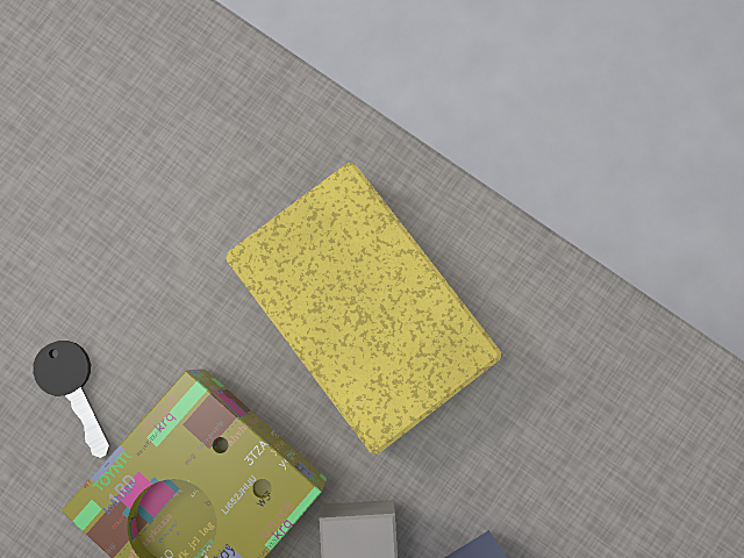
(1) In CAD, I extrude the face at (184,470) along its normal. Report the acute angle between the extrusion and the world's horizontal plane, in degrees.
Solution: 90
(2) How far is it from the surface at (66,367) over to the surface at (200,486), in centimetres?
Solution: 9
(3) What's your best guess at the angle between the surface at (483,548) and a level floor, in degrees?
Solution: 90
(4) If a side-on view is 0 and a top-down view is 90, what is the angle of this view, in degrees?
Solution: 84
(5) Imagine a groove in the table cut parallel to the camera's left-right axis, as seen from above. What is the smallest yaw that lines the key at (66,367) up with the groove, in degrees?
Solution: 71
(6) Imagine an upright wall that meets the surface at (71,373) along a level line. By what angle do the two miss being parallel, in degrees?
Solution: 90
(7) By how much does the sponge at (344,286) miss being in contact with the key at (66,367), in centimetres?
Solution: 8
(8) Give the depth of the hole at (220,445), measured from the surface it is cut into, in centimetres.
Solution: 1
